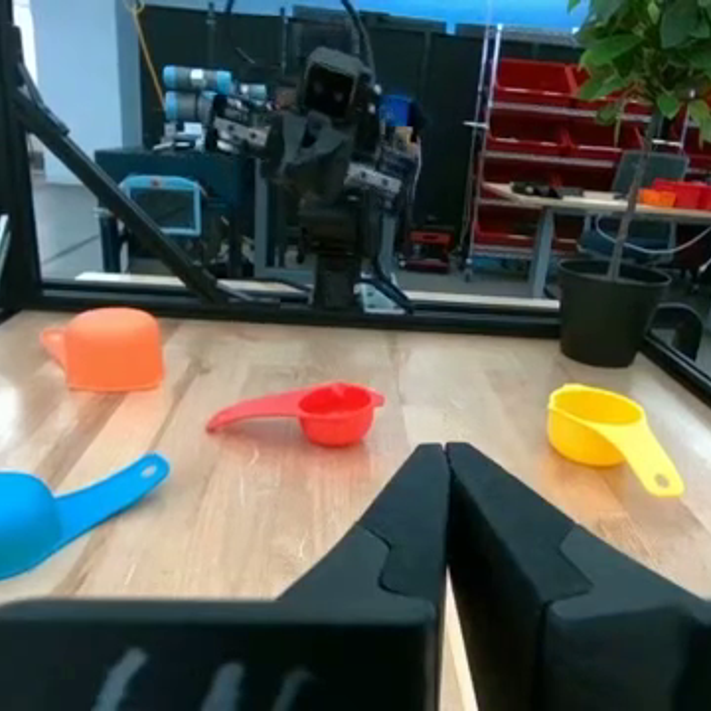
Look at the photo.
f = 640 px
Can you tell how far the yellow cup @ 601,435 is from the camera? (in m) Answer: 0.450 m
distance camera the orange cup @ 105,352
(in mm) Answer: 520 mm
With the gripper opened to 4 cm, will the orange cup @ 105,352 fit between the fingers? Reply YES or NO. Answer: NO
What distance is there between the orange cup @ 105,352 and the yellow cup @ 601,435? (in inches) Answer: 15.3 in
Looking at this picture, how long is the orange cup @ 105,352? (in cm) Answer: 9.7 cm
